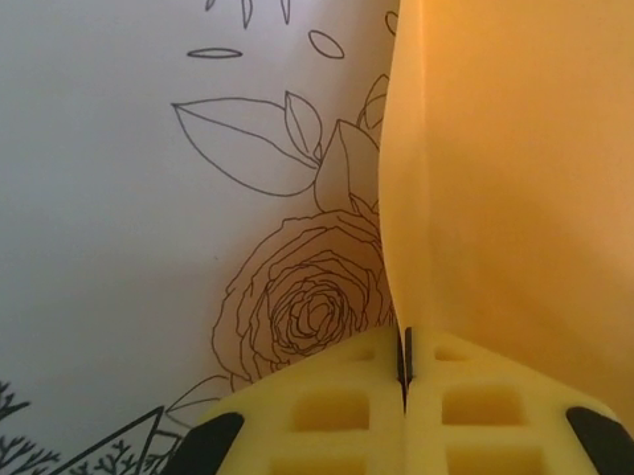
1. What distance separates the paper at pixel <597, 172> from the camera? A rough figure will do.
10 centimetres
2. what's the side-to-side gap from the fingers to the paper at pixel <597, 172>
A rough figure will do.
right: 4 centimetres
